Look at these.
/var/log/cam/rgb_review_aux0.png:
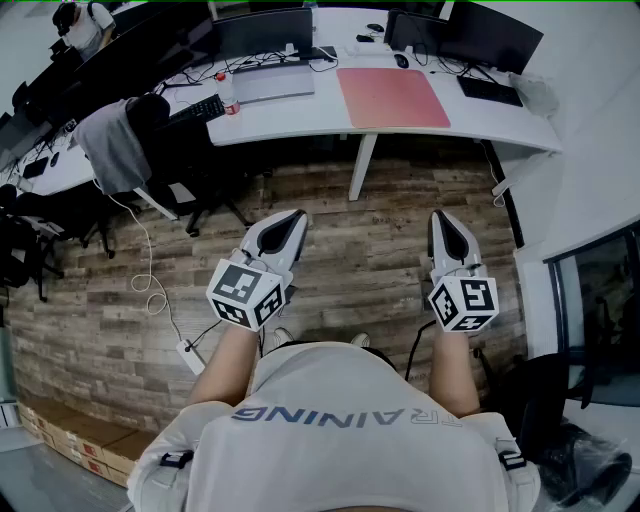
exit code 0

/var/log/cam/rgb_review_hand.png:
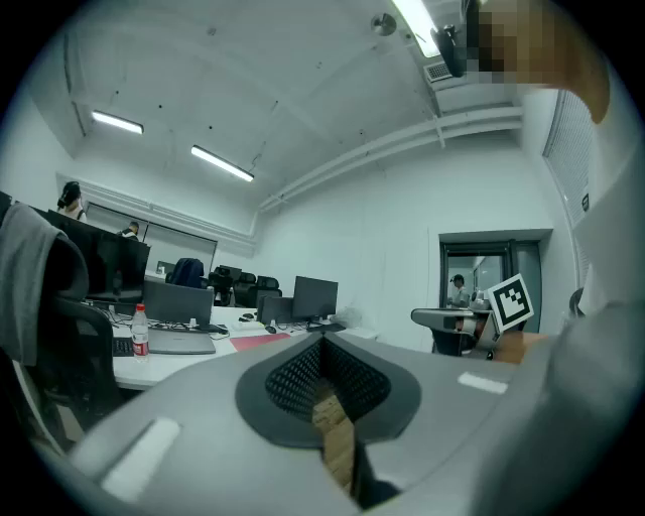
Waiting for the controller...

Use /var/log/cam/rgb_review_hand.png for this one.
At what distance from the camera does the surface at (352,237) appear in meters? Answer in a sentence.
Looking through the camera, the surface at (352,237) is about 1.98 metres away.
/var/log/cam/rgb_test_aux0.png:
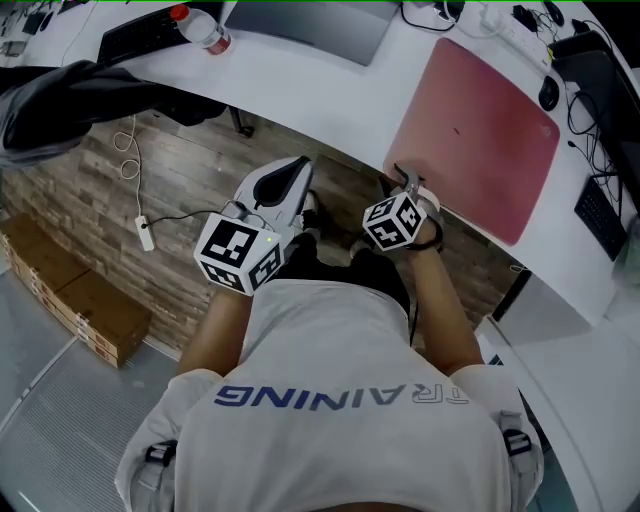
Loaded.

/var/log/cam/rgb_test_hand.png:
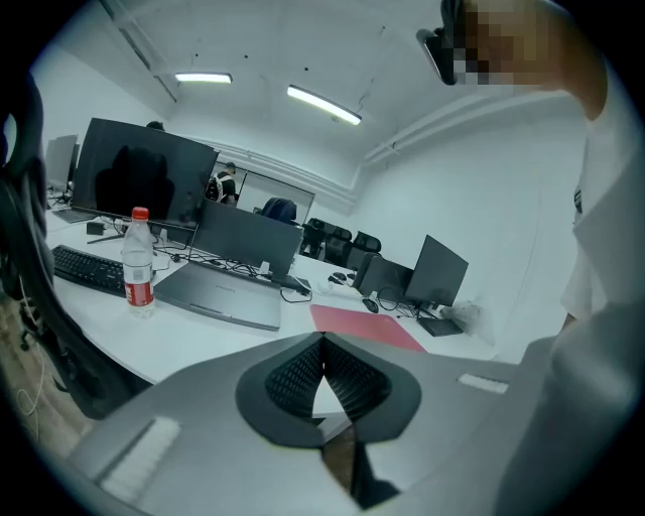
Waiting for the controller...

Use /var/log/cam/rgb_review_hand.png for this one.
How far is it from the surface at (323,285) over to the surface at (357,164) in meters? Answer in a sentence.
Going straight from the surface at (323,285) to the surface at (357,164) covers 1.66 metres.
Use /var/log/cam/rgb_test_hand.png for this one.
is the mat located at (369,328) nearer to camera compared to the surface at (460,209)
Yes.
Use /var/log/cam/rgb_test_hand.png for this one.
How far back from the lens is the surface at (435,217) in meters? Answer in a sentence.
The camera is separated from the surface at (435,217) by 1.49 metres.
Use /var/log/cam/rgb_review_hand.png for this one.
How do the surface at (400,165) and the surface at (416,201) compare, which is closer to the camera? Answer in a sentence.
Depth-wise, of the surface at (400,165) and the surface at (416,201), the nearer is the surface at (416,201).
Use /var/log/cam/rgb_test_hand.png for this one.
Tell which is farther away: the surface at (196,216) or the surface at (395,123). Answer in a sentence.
Between the surface at (196,216) and the surface at (395,123), the more distant from the lens is the surface at (395,123).
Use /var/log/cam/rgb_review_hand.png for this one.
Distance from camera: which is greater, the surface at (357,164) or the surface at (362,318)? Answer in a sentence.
Between the surface at (357,164) and the surface at (362,318), the greater distance from the camera belongs to the surface at (357,164).
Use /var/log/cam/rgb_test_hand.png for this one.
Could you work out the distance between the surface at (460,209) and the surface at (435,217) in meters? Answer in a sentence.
Between the surface at (460,209) and the surface at (435,217), the distance is 0.30 metres.
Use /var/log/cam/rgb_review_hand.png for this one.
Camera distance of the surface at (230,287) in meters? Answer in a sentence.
Looking through the camera, the surface at (230,287) is about 2.82 metres away.
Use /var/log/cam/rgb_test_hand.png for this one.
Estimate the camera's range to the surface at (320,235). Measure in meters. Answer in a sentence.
The distance between the lens and the surface at (320,235) is 2.88 metres.
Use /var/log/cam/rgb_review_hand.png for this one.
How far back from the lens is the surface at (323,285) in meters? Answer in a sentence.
The surface at (323,285) appears at a camera distance of 1.49 metres.
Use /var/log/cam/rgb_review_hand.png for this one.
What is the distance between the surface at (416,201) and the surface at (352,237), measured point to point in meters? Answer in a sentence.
The surface at (352,237) lies at a distance from the surface at (416,201) of about 0.90 metres.
